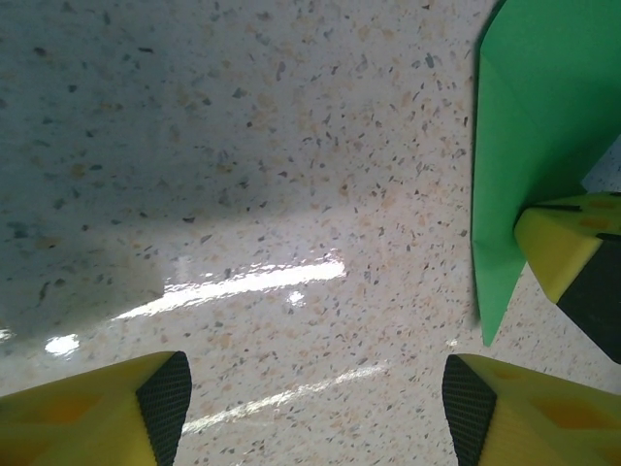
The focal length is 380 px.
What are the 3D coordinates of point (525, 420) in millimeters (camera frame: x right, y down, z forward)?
(35, 30, 60)

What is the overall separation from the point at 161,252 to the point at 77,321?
2.9 cm

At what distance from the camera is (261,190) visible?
11.5 cm

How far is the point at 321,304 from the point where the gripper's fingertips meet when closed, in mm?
48

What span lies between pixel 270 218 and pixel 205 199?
0.021 meters

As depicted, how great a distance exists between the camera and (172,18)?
0.090 m

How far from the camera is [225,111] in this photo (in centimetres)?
10.2

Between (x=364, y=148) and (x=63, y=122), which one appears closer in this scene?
(x=63, y=122)

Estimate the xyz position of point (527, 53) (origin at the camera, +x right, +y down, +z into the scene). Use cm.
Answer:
(8.4, -6.9, 14.5)

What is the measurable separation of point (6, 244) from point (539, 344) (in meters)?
0.269

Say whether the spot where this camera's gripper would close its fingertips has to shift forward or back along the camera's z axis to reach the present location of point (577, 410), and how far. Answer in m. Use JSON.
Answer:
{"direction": "back", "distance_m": 0.027}

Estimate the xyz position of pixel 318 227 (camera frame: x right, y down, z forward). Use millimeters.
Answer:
(3, -2, 129)

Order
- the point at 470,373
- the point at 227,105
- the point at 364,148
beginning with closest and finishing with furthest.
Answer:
the point at 470,373, the point at 227,105, the point at 364,148

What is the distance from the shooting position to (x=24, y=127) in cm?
8.4

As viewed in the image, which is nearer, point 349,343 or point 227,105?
point 227,105

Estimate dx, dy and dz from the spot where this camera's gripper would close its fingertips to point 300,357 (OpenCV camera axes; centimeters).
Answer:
(-0.5, 1.4, 5.2)

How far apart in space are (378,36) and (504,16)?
0.054 meters

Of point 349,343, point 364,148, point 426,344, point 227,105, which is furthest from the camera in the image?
point 426,344

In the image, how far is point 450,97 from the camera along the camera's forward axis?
0.446 feet

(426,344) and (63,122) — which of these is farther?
(426,344)

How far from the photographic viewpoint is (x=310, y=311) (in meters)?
0.140

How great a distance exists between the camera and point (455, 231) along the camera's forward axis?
0.162 meters

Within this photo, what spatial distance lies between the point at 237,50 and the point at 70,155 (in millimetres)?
49

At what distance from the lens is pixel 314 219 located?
0.127m

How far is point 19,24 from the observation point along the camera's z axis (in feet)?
0.255

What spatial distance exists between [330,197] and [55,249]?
80mm

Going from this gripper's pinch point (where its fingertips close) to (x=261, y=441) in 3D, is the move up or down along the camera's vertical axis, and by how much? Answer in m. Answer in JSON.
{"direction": "down", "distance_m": 0.050}
